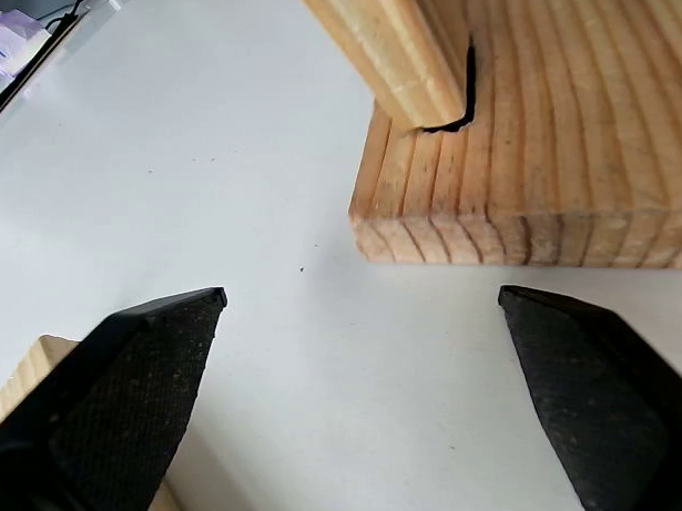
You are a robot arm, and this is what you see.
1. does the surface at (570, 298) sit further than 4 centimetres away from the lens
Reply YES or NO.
YES
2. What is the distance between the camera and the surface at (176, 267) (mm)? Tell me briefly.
The surface at (176, 267) sits 161 millimetres from the camera.
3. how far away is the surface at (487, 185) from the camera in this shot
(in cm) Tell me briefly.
The surface at (487, 185) has a depth from the camera of 9.2 centimetres.
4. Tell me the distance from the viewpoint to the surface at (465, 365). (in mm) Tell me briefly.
In this image, the depth of the surface at (465, 365) is roughly 95 millimetres.
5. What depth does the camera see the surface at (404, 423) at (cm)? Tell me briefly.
From the lens, the surface at (404, 423) is about 9.3 centimetres away.
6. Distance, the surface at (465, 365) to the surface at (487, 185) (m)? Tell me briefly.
A string stretched from the surface at (465, 365) to the surface at (487, 185) would measure 0.051 metres.
